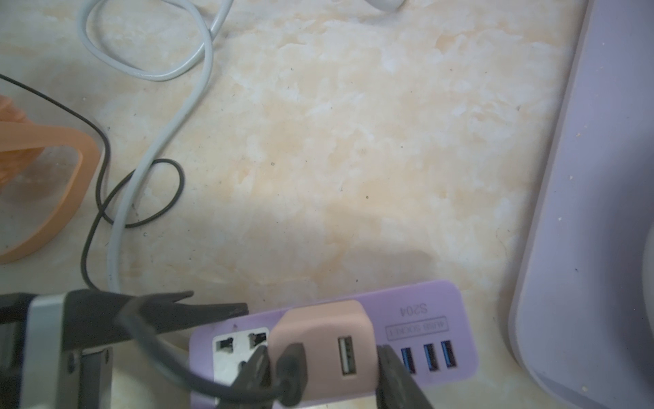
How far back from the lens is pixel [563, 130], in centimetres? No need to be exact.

roughly 16 cm

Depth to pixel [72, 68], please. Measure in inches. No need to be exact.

roughly 9 in

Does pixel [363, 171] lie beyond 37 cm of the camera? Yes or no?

no

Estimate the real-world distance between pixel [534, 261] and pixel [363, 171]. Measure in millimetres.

roughly 128 mm

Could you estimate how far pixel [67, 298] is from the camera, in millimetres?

roughly 88 mm

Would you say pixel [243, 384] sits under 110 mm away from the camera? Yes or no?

yes

